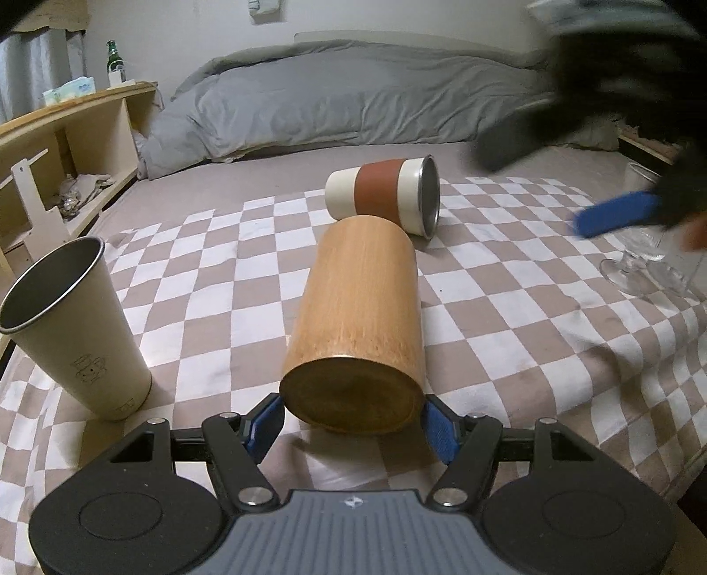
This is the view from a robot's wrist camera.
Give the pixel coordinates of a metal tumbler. <75, 327>
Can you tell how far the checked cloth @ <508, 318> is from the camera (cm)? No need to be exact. Roughly 23 cm.
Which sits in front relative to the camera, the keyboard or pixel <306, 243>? Not visible.
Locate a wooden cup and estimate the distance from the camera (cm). <358, 327>, 14 cm
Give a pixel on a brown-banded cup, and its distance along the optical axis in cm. <385, 201>, 28 cm
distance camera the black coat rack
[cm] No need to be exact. Black coat rack not found.
